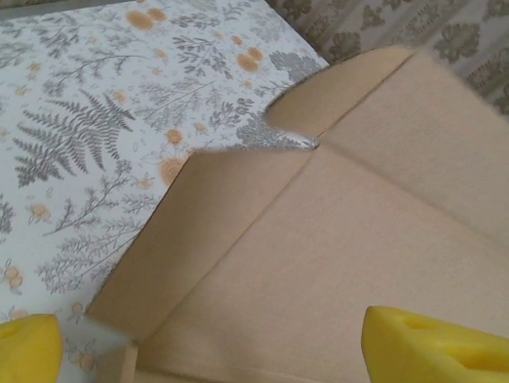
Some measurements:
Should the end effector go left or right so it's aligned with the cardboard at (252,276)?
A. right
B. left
A. right
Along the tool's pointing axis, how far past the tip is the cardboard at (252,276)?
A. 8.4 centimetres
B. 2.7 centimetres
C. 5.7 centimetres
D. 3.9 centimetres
A. 8.4 centimetres
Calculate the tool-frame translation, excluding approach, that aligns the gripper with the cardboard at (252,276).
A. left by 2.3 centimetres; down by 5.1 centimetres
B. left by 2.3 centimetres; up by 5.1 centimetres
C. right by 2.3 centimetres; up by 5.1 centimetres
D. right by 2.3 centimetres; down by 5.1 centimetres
D. right by 2.3 centimetres; down by 5.1 centimetres
